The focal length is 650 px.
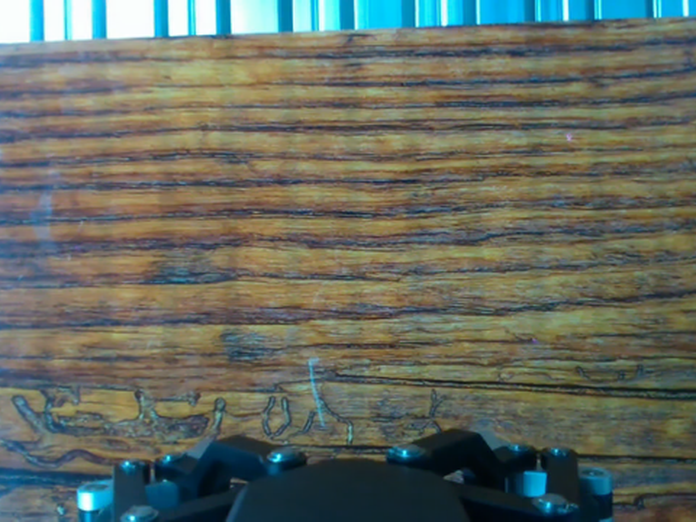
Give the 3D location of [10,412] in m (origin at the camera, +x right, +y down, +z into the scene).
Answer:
(-0.212, 0.095, 0.418)

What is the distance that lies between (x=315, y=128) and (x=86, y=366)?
0.209 m

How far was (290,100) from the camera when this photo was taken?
0.419m

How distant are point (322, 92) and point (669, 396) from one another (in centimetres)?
29.6

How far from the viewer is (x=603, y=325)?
0.420 metres

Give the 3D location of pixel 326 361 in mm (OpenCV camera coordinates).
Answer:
(-13, 64, 419)

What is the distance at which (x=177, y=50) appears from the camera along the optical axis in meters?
0.419

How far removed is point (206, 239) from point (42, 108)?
132 millimetres

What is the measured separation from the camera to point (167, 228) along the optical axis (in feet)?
1.373

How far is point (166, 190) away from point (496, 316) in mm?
226

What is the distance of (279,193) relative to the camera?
0.419 m

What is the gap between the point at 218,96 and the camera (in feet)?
1.373

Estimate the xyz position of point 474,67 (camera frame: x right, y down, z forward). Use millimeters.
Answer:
(81, -124, 419)

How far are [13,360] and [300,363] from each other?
0.591ft

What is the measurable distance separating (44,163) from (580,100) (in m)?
0.344

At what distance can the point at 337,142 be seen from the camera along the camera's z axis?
1.374 feet

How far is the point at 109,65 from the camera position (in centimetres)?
41.9

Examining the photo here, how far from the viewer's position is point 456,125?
1.374 ft
